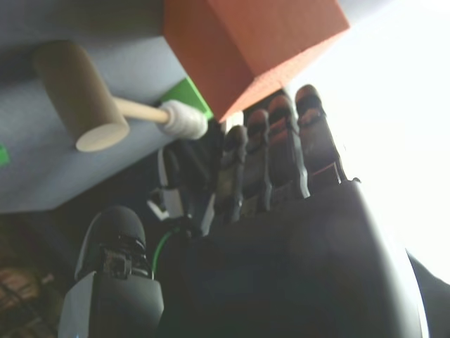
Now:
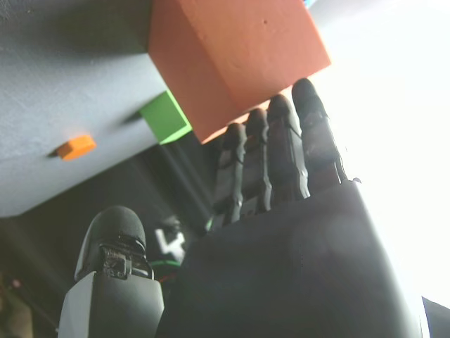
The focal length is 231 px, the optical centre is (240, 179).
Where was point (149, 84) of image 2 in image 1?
[167, 70]
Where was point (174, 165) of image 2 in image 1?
[196, 159]
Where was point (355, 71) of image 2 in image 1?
[380, 51]
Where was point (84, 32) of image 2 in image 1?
[101, 12]
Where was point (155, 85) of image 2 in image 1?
[173, 72]
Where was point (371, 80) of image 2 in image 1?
[398, 60]
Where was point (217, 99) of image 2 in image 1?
[233, 70]
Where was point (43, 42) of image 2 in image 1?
[63, 22]
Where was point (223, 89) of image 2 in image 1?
[238, 57]
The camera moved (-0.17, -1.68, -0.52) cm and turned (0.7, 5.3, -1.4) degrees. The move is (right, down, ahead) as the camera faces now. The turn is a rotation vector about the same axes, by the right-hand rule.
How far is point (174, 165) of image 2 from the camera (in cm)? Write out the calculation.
In image 1: (196, 159)
Lens distortion: small
Corrected for the turn = (196, 159) rotated by (-0.7, -5.3, 1.4) degrees = (174, 160)
Disparity in y = 160 - 165 = -5 px, too small to triangulate
Depth by eye ~ 88.8 cm
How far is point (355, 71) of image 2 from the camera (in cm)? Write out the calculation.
In image 1: (380, 51)
Lens distortion: small
Corrected for the turn = (380, 51) rotated by (-0.7, -5.3, 1.4) degrees = (354, 64)
Disparity in y = 64 - 71 = -7 px, too small to triangulate
Depth by eye ~ 60.6 cm
